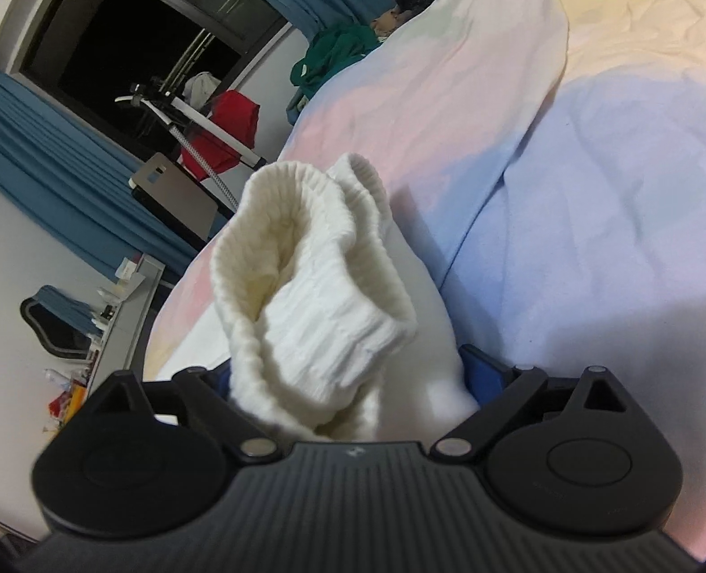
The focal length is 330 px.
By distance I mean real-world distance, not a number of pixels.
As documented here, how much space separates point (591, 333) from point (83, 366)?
2.06 metres

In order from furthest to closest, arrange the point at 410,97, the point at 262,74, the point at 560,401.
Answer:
the point at 262,74 → the point at 410,97 → the point at 560,401

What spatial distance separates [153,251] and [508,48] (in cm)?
211.2

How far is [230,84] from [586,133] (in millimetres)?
1734

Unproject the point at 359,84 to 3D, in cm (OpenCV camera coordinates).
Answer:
(0.9, -27.4, 39.1)

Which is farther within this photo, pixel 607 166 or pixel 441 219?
pixel 441 219

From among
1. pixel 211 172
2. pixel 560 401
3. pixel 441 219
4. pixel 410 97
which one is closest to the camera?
pixel 560 401

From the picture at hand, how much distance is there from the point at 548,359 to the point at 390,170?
0.21 meters

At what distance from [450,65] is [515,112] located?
142 mm

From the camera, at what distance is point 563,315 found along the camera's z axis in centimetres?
12.3

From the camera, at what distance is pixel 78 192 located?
1436mm

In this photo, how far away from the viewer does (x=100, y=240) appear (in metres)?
1.69

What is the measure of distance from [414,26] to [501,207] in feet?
1.36

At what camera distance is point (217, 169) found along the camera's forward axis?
1.26m

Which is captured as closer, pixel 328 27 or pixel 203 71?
pixel 328 27

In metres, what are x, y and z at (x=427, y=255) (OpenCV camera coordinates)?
(0.046, -0.019, 0.199)

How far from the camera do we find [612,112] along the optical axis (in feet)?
0.45

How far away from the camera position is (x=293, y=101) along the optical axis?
4.233 ft

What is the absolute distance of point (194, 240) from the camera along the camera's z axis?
104.5 cm

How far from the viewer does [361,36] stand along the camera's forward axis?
102.6 centimetres

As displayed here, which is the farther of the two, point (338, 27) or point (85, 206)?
point (85, 206)

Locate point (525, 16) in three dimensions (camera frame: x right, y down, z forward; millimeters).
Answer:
(187, -294, 234)

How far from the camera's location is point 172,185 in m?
1.07
